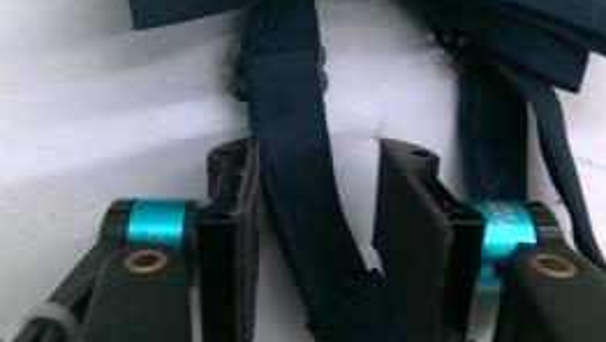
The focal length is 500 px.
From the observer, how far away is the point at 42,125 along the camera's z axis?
10.7 cm

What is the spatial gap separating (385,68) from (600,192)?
61 millimetres

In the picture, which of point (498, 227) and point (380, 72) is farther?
point (380, 72)

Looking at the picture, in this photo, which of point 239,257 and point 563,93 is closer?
point 239,257

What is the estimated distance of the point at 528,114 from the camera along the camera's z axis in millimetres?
122

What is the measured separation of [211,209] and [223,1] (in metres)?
0.048

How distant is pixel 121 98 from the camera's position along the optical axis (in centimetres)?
11.0

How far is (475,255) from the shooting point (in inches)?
2.88

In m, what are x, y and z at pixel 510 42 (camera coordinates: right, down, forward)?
(0.044, -0.028, 0.110)

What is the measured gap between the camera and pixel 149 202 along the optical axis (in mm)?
80

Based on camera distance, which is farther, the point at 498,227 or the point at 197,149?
the point at 197,149

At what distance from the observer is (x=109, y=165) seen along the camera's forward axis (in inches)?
4.29

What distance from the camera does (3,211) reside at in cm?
10.5

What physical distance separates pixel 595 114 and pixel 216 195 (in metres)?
0.101

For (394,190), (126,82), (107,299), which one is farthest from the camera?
(126,82)

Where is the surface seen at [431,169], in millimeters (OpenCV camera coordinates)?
(21, 0, 86)

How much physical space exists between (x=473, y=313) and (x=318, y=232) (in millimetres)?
33

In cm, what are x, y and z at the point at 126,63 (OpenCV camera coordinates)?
(-4.0, -2.4, 11.1)

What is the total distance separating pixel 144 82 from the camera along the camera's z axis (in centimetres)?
11.1

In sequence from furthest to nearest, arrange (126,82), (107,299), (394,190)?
(126,82), (394,190), (107,299)

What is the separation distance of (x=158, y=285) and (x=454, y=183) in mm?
80

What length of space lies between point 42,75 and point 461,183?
3.90 inches

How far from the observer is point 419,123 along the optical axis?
0.120 metres
